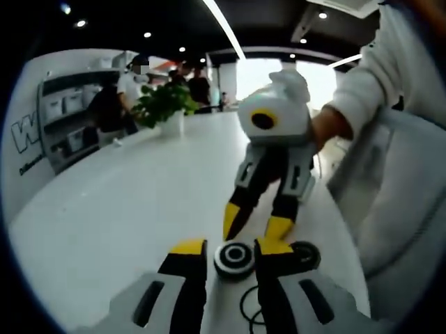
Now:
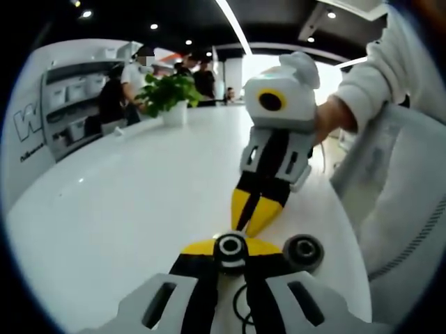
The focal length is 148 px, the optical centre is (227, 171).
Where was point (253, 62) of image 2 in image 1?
[247, 67]
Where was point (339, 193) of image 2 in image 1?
[335, 197]
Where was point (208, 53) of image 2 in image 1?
[201, 60]
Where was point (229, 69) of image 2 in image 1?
[223, 75]
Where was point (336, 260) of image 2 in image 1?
[333, 263]
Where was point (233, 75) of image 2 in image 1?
[228, 80]
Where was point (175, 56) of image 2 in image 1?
[170, 64]
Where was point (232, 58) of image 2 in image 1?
[226, 63]
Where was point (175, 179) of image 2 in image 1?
[177, 192]
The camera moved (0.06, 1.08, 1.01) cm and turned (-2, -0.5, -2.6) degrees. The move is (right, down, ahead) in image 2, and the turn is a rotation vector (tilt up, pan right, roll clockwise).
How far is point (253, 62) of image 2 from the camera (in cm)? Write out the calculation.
Match in image 1: (247, 67)
Lens distortion: too large to triangulate
Depth ≈ 396.6 cm
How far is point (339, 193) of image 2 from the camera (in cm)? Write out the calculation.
Match in image 1: (335, 197)
Lens distortion: too large to triangulate
Depth ≈ 21.6 cm
